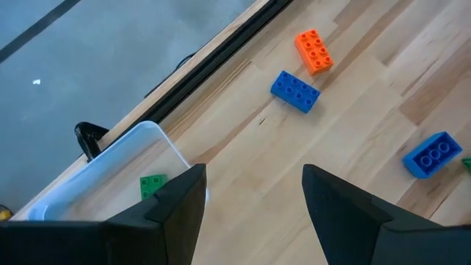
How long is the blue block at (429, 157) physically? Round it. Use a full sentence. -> The longest visible dimension of the blue block at (429, 157) is 7 cm.
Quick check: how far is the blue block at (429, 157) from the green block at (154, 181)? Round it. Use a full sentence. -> The actual distance between the blue block at (429, 157) and the green block at (154, 181) is close to 37 cm.
